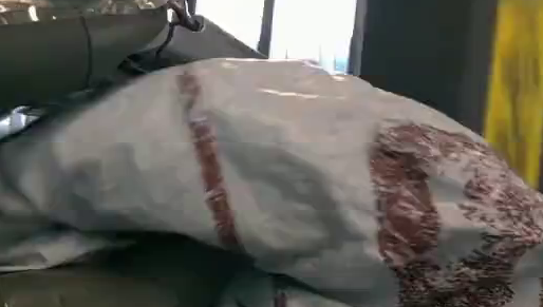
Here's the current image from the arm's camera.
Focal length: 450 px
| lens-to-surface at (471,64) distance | 20.9 cm |
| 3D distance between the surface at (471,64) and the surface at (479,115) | 2.3 cm |
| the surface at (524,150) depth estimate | 19.9 cm |
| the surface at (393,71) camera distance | 22.1 cm |
